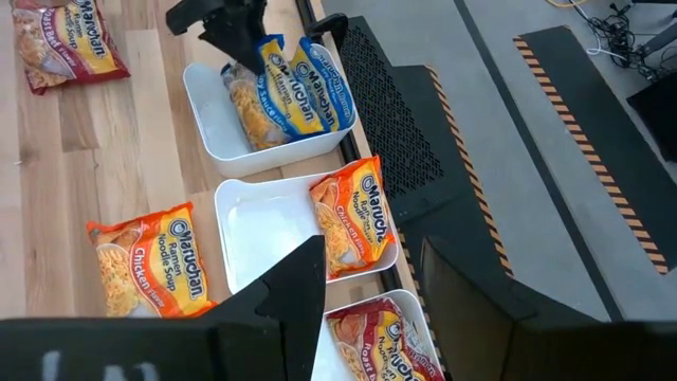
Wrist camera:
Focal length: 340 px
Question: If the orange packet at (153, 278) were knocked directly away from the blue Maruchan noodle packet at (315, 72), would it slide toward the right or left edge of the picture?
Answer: Left

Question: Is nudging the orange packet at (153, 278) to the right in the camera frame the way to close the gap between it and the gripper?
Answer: Yes

